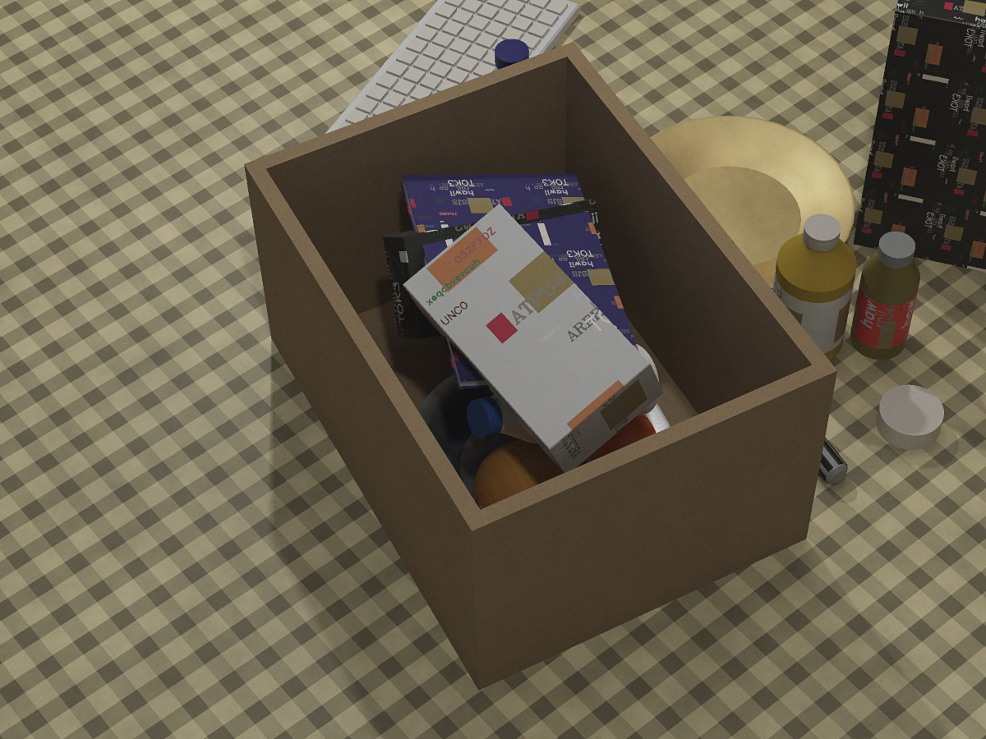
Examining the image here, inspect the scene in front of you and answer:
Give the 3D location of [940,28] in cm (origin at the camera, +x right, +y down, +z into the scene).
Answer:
(36.0, -27.4, 166.3)

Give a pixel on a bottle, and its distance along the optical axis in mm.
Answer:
(886,298), 1736 mm

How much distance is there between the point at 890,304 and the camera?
5.711 ft

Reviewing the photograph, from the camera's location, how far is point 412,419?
4.890ft

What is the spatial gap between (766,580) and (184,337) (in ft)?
1.823

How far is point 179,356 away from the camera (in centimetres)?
181.3

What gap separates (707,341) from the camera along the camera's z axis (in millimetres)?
1680

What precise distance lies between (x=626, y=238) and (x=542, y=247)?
11.4cm

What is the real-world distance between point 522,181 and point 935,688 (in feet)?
1.729

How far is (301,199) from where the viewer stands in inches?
66.68

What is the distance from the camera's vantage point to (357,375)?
1.569m

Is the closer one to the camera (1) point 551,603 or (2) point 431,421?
(1) point 551,603

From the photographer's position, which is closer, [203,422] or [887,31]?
[203,422]

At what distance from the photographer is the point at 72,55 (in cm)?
205.6

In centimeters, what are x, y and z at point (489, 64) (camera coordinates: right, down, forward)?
(-0.4, -29.8, 201.8)

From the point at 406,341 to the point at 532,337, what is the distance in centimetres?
30.2

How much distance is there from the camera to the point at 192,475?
1.734 meters

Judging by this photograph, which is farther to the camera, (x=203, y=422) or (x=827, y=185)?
(x=827, y=185)
